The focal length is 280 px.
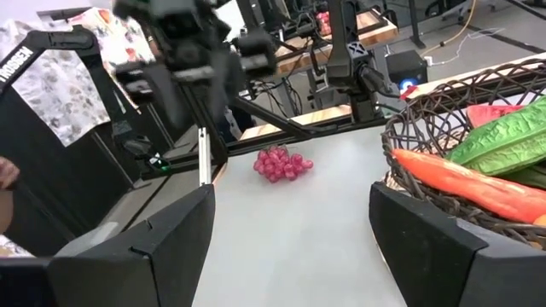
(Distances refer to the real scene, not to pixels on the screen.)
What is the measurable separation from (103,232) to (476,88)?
1.130 m

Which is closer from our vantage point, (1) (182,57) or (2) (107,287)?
(2) (107,287)

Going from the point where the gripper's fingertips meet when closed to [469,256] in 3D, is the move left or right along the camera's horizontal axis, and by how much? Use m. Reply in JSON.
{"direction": "right", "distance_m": 0.032}

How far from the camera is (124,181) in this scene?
287.7 cm

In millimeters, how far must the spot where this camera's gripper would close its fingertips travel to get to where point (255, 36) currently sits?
244

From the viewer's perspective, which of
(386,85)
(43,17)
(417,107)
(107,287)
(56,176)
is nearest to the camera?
(107,287)

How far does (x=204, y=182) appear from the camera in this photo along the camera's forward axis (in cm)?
62.4

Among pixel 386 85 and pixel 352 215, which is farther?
pixel 386 85

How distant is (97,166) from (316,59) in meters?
2.308

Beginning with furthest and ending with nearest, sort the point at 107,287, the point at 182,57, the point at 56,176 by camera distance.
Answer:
the point at 56,176 > the point at 182,57 > the point at 107,287

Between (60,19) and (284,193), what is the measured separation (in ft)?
11.316

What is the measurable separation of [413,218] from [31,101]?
2917 millimetres

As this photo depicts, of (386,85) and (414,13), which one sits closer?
(386,85)

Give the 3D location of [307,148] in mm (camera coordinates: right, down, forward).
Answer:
(77, -4, 594)

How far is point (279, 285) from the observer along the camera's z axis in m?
0.338

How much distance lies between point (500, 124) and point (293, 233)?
27.8 cm

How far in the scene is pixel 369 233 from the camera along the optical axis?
1.162ft

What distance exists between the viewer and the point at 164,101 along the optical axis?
0.302 m

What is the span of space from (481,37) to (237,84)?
373.6cm

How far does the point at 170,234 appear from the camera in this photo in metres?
0.068

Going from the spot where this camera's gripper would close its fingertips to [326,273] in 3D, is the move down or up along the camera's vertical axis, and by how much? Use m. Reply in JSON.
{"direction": "down", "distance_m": 0.127}

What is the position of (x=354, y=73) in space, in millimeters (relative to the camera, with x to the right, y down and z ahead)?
(157, -145, 522)

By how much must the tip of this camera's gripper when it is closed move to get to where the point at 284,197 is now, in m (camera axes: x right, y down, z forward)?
(0.013, 0.063, 0.376)

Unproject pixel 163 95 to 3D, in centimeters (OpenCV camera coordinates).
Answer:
(-11.8, -6.1, 30.3)

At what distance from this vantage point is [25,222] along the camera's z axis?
6.486 feet

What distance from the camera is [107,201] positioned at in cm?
263.5

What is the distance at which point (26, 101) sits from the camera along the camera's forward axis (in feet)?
7.173
